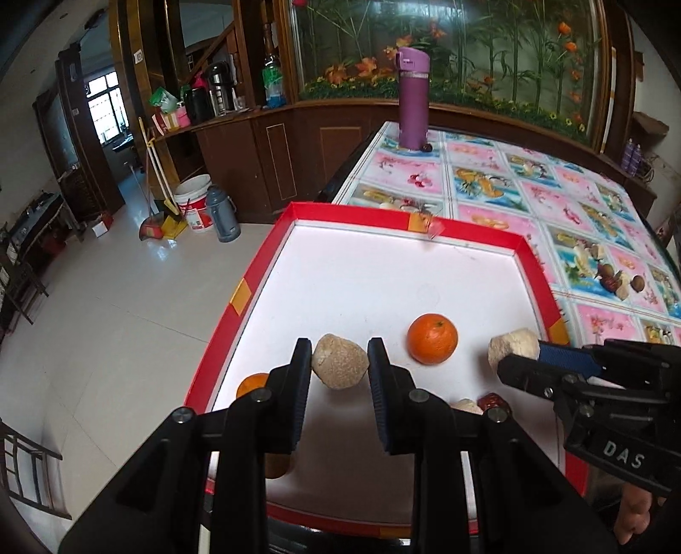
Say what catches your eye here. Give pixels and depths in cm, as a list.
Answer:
- orange (432, 338): 14.8 cm
- red-rimmed tray (528, 256): 21.6 cm

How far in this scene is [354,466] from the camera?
123 millimetres

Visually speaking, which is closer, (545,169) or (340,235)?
(340,235)

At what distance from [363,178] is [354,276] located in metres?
0.198

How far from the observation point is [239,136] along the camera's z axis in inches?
46.73

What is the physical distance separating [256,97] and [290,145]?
1.193 ft

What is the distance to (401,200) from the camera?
0.330 meters

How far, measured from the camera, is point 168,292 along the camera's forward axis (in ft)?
4.185

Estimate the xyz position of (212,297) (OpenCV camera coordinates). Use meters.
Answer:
(-0.639, 0.087, 1.234)

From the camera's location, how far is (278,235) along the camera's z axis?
0.242 meters

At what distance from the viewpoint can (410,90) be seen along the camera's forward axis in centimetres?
38.9

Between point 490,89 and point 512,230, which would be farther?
point 490,89

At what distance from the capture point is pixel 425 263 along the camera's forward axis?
0.772ft

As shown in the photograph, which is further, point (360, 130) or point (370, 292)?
point (360, 130)

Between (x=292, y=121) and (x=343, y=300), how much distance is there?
136.3cm

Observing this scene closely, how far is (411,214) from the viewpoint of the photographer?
24.5cm

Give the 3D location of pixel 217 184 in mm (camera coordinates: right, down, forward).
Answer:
(-763, -613, 1467)

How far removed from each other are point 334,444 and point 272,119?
1441 millimetres
